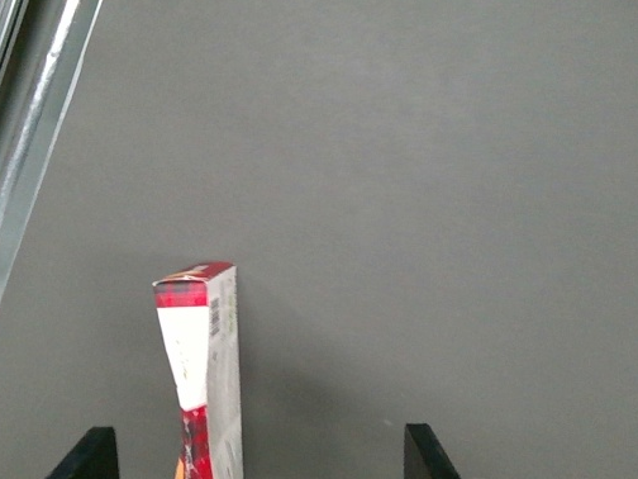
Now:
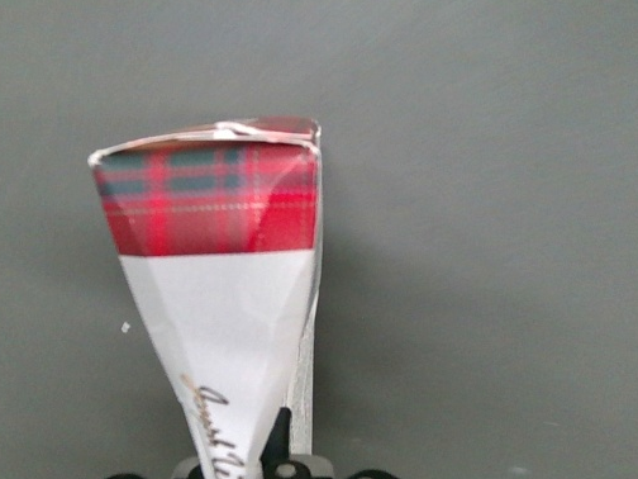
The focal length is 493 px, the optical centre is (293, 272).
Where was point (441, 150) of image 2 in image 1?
[340, 248]
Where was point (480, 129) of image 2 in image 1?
[358, 240]
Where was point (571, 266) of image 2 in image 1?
[405, 308]
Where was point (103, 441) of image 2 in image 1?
[164, 388]
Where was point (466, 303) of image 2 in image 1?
[354, 324]
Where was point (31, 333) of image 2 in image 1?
[137, 325]
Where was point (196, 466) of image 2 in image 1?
on the gripper
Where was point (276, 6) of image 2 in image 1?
[268, 183]
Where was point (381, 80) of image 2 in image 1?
[313, 216]
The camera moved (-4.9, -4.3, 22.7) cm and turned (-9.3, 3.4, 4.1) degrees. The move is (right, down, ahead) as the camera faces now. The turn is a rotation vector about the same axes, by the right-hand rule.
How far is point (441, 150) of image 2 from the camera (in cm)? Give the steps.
Match in image 1: (340, 248)
Lens distortion: small
With the camera's turn undone = (340, 248) rotated by (9.3, -3.4, -4.1) degrees = (307, 164)
Shift in x = 307 - 441 = -134 px
Pixels from centre = 307 - 293 = 14 px
Depth = (focal length * move right - pixels from centre * move ahead) / shift = (493 * (-4.9) - 14 * 22.7) / (-134) = (-2415.7 - 317.8) / (-134) = -2733.5 / (-134) = 20.4 cm
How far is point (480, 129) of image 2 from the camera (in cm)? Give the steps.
Match in image 1: (358, 240)
Lens distortion: small
With the camera's turn undone = (358, 240) rotated by (9.3, -3.4, -4.1) degrees = (324, 155)
Shift in x = 324 - 480 = -156 px
Pixels from centre = 324 - 293 = 31 px
Depth = (focal length * move right - pixels from centre * move ahead) / shift = (493 * (-4.9) - 31 * 22.7) / (-156) = (-2415.7 - 703.7) / (-156) = -3119.4 / (-156) = 20.0 cm
